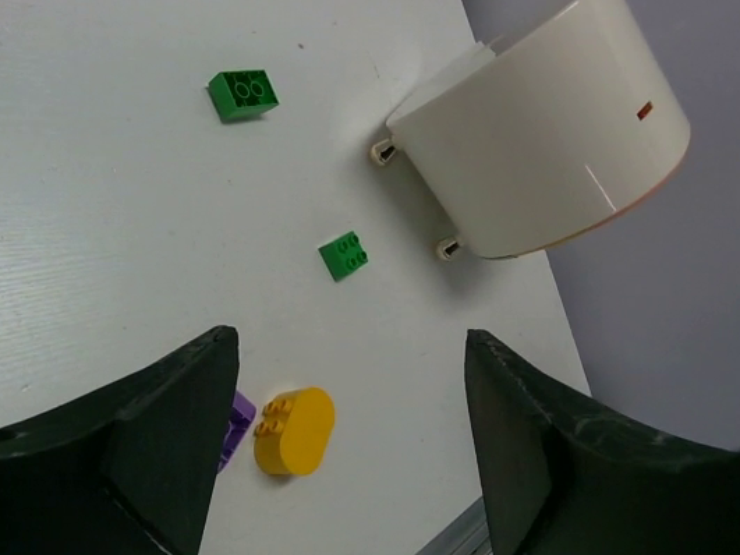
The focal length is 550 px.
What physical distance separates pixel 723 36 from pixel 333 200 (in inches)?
22.11

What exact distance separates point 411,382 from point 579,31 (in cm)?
33.0

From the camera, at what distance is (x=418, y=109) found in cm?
47.7

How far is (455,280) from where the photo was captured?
618 millimetres

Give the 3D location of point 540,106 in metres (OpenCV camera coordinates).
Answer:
(0.134, -0.135, 0.432)

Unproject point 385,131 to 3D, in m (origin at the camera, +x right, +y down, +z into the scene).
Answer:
(0.017, -0.159, 0.597)

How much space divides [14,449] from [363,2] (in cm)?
66.0

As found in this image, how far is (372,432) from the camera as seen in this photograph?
0.470 meters

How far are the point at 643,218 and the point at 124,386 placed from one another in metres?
0.809

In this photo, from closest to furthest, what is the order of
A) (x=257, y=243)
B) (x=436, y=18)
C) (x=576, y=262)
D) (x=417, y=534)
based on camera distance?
(x=257, y=243) < (x=417, y=534) < (x=436, y=18) < (x=576, y=262)

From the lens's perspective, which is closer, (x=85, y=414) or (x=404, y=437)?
(x=85, y=414)

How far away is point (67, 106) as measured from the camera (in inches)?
13.88

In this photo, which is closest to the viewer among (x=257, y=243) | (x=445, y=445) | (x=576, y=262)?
(x=257, y=243)

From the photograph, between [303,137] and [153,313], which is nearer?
[153,313]

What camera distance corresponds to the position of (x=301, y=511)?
400 mm

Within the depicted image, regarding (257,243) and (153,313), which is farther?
(257,243)

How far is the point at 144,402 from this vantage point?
9.1 cm

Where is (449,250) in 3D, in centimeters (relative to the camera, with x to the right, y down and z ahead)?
(8.5, -2.9, 58.9)

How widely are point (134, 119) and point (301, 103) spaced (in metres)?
0.172

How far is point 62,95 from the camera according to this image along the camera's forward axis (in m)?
0.351

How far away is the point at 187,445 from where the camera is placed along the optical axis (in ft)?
0.359

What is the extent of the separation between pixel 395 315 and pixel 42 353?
0.307 metres

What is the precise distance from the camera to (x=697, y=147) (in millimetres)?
720
